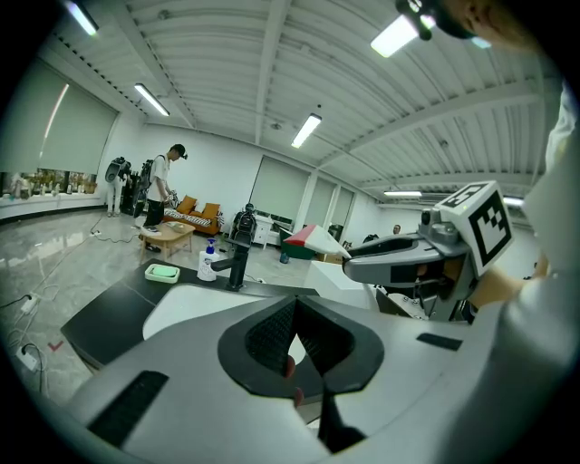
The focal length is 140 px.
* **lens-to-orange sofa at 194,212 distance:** 2.98 m
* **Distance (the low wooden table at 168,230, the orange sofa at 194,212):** 1.85 m
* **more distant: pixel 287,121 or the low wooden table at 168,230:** pixel 287,121
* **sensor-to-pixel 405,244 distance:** 0.15 m
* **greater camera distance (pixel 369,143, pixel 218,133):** pixel 218,133
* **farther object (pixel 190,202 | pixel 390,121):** pixel 190,202
